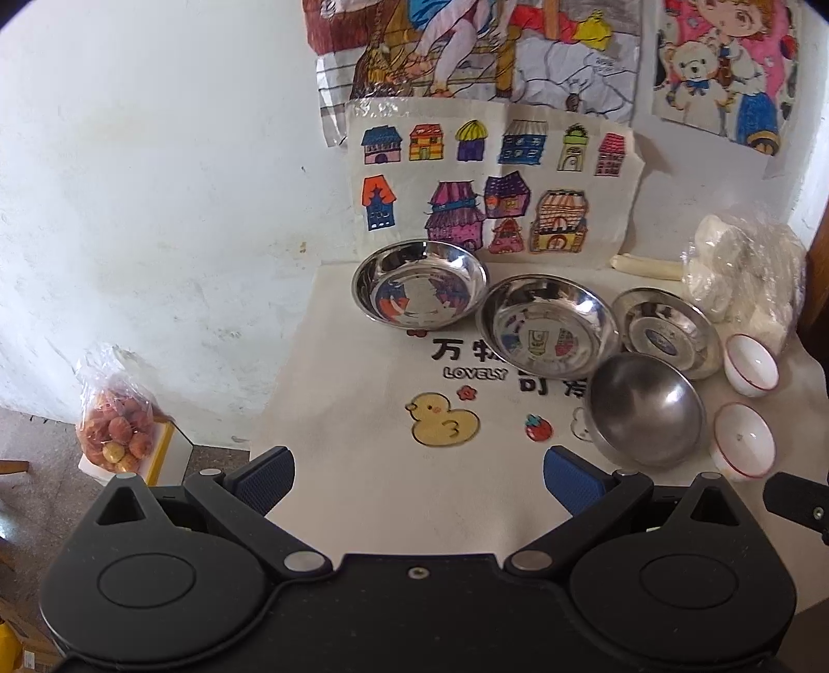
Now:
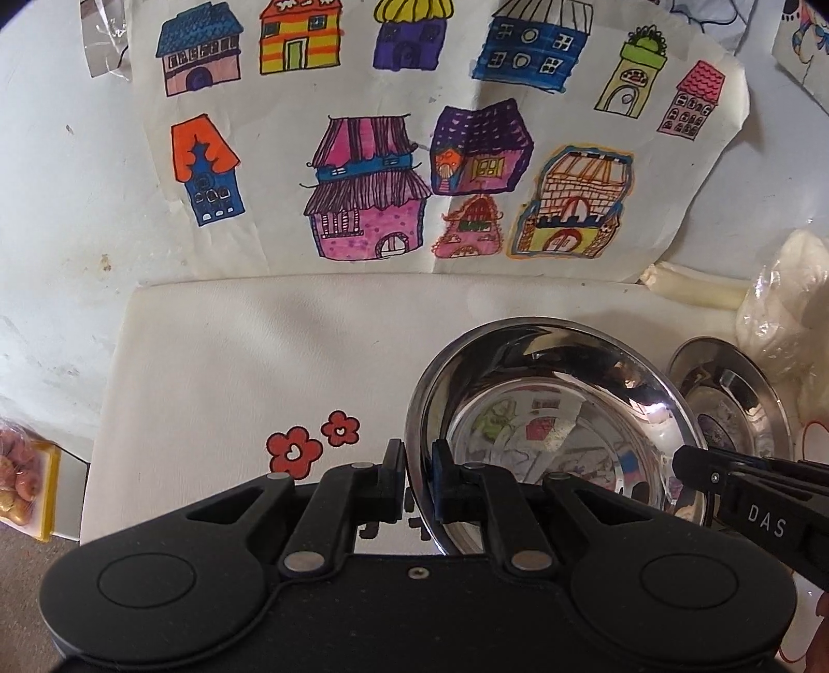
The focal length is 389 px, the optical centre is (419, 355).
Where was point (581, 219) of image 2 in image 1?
[563, 228]
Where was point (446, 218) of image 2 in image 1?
[493, 230]
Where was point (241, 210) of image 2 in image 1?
[393, 224]
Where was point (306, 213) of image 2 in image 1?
[425, 227]
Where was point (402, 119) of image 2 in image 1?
[470, 183]
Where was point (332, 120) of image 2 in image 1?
[439, 183]
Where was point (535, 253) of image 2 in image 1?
[543, 250]
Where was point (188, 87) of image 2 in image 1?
[375, 161]
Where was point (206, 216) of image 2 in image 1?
[374, 225]
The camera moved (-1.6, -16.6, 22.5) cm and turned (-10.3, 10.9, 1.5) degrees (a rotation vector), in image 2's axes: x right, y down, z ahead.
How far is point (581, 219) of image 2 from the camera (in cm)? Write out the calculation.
Match in image 1: (563, 228)
Lens distortion: too large to triangulate
Estimated depth ~ 25.0 cm
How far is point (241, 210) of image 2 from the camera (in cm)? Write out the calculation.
Match in image 1: (393, 224)
Lens distortion: too large to triangulate
Estimated depth ~ 22.1 cm
